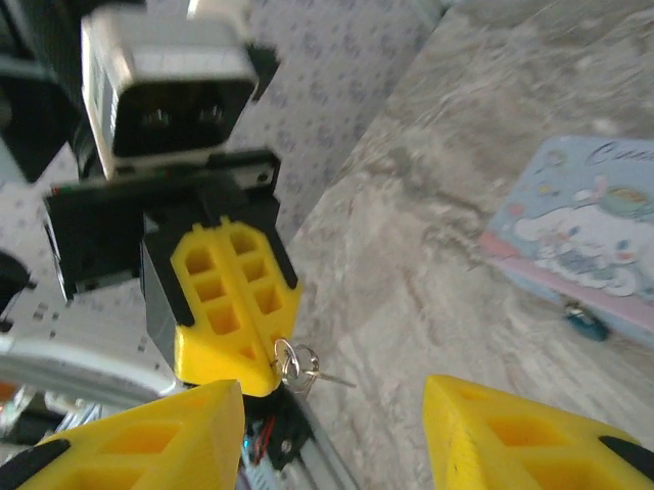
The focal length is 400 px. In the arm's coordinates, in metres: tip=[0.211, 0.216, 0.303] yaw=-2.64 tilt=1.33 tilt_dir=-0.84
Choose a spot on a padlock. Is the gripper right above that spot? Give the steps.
Padlock: pixel (585, 325)
Where the gripper would land: below the image
Offset right in the image: about 0.027 m
Offset up in the image: about 0.131 m
Image right, in the arm's axes = (cos(yaw), sin(yaw)) = (cos(-2.64), sin(-2.64)) = (-0.877, -0.481)
Image up, in the arm's axes = (-sin(yaw), cos(yaw)) = (0.481, -0.877)
Move = offset right * image right + offset up * image up = 0.027 * (-0.877, -0.481) + 0.131 * (0.481, -0.877) = (0.039, -0.128) m
Target = tip + move = (0.211, 0.216) + (0.039, -0.128) = (0.250, 0.088) m
Length of the move = sqrt(0.039^2 + (-0.128)^2) = 0.134 m
Lined up (within 0.02 m)? 0.134 >= 0.02, so no
